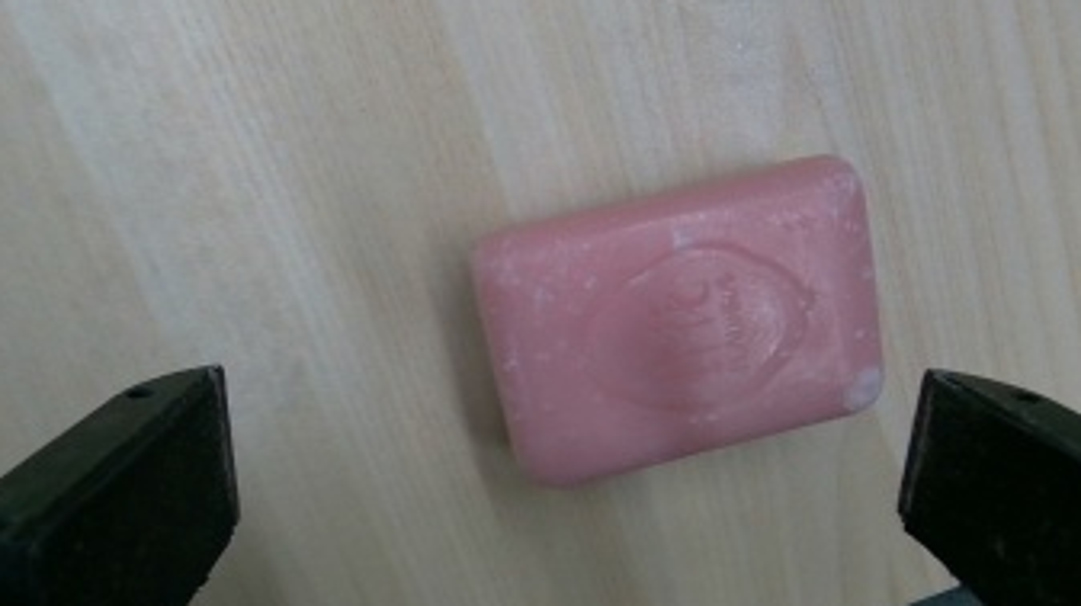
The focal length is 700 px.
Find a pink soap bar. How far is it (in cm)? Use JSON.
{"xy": [678, 306], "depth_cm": 13.0}
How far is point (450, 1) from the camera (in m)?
0.143
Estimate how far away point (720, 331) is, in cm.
13.2
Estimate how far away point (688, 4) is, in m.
0.146
